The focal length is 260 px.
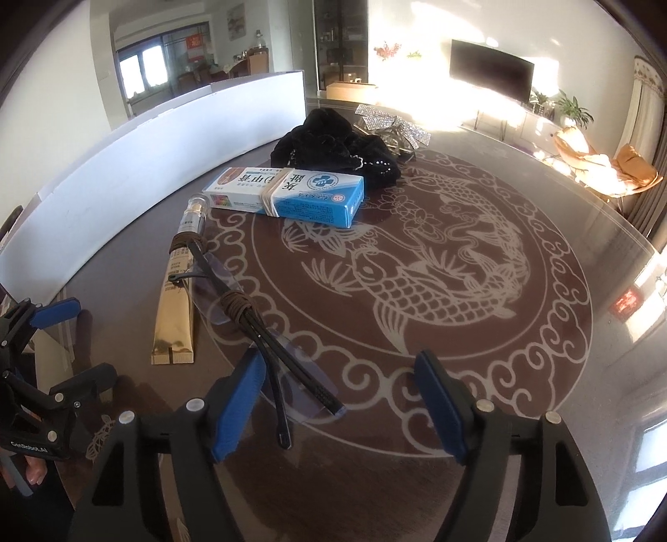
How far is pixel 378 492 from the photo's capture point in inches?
3.37

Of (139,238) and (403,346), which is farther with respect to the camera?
(139,238)

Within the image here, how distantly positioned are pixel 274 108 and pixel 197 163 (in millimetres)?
131

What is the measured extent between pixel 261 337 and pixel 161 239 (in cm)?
16.5

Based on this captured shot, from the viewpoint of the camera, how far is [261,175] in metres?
0.201

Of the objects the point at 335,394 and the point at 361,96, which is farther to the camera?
the point at 361,96

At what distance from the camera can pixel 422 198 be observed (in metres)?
0.216

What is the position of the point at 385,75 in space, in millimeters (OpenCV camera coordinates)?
(562, -2592, 2308)

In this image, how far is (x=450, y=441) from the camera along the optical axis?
0.067m

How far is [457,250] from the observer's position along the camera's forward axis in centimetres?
17.5

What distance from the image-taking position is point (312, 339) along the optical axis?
13.5 centimetres

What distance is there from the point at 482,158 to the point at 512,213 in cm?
14.2

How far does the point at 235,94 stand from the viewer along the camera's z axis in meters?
0.228

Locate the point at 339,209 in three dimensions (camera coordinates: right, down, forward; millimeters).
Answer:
(0, -53, 171)

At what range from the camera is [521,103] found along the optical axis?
1.625 m

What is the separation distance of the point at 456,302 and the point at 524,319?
5.2cm

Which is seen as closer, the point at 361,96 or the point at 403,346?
the point at 403,346

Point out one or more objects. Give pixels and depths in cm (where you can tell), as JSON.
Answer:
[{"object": "dark tabletop", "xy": [521, 375], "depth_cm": 11.4}, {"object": "glasses", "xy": [267, 333]}, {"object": "tube", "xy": [177, 300], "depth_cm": 13.7}]
